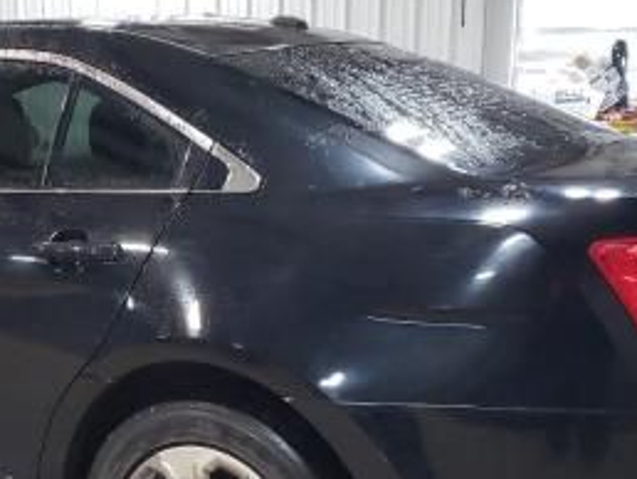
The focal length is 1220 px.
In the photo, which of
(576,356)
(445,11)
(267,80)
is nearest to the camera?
(576,356)

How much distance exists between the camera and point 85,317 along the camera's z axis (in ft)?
8.89

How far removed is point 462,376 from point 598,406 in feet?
0.82

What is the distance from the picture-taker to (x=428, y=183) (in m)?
2.48

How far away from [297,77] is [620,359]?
985 mm

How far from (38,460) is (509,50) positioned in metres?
8.24

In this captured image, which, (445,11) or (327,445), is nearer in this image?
(327,445)

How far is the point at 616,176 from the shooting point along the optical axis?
2.50 m

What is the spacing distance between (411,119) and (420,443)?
2.41 feet

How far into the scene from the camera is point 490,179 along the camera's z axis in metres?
2.48

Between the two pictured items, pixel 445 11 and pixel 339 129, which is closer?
pixel 339 129

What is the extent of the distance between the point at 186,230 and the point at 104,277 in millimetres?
229

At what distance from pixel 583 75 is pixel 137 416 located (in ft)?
26.5

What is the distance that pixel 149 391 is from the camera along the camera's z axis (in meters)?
2.74

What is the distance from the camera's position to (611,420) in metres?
2.33

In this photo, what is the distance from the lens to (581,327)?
91.7 inches

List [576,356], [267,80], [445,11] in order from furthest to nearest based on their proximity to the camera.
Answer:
[445,11] → [267,80] → [576,356]

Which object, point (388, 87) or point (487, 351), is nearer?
point (487, 351)

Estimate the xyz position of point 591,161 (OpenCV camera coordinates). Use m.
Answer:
(0.57, -0.16, 2.73)

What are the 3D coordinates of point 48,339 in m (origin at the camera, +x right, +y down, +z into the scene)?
(-0.62, 0.23, 2.76)

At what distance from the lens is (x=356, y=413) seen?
2439mm

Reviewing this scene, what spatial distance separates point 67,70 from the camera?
291 cm

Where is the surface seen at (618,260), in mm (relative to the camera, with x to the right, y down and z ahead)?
(541, 43, 2328)
